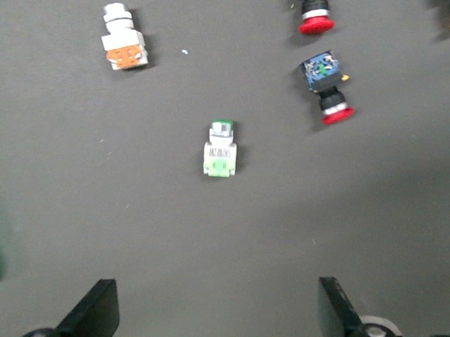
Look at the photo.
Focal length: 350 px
The green button at <220, 151> lies ahead of the gripper tips, along the gripper axis, by 23.6 cm.
In the camera picture, the jaws need to travel toward the green button at <220, 151> by going up.
